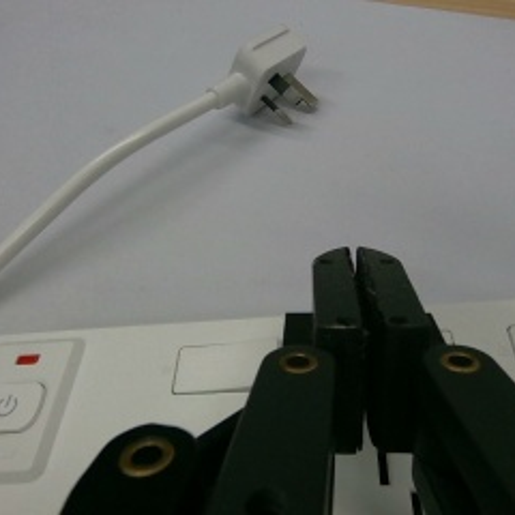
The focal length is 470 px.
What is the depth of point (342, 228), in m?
0.181
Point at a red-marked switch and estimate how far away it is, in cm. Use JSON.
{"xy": [26, 359], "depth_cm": 12.9}
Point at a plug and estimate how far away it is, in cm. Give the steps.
Location: (260, 80)
Opposite edges: (247, 45), (286, 124)
Apparent size = √((286 − 247)² + (124 − 45)²) = 88 px
Real size ≈ 4.0 cm
Distance = focal length × real size ÷ apparent size = 470 × 4.0 ÷ 88 = 21.4 cm
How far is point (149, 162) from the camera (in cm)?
22.2
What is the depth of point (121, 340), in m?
0.131
